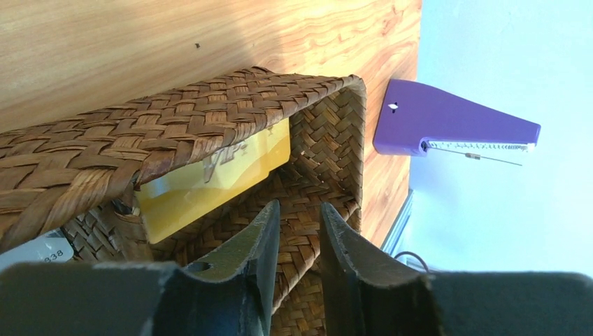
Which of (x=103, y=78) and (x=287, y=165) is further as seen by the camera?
(x=287, y=165)

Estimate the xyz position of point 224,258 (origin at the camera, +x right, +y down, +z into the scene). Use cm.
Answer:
(-2.0, 2.3, 7.8)

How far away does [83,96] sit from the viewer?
0.129m

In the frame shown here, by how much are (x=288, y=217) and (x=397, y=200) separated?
509 mm

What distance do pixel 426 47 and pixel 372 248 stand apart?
0.605 m

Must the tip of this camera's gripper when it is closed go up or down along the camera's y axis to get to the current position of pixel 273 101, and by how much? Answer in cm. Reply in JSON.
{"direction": "up", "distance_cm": 4.8}

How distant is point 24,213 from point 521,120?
1.535 ft

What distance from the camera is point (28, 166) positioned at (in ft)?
0.266

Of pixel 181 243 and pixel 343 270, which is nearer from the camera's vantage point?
pixel 343 270

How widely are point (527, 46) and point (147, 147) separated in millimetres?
630

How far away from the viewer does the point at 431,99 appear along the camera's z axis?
423 mm

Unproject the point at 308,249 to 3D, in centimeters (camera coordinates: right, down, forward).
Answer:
(0.4, 4.7, 18.0)

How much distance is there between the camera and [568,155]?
1.850 ft

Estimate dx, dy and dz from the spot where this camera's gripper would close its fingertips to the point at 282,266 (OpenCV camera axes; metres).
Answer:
(-0.010, 0.036, 0.021)

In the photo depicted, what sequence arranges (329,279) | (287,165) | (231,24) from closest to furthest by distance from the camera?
(329,279), (231,24), (287,165)

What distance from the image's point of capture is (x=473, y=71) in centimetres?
56.8

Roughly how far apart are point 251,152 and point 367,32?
25.3 centimetres

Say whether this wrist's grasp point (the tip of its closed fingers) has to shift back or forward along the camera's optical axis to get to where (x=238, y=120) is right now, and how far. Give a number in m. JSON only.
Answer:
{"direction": "back", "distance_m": 0.036}

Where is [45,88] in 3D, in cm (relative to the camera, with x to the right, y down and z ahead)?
(-10.1, -3.2, 11.7)

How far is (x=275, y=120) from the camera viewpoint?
0.118 metres

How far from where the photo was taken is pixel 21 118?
0.372ft

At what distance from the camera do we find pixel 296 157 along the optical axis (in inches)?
9.40

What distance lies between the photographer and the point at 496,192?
26.90 inches

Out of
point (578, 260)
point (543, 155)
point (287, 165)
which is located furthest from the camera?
point (578, 260)

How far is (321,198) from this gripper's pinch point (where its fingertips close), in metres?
0.078

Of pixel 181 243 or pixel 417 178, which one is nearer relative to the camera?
pixel 181 243

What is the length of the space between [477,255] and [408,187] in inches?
11.65
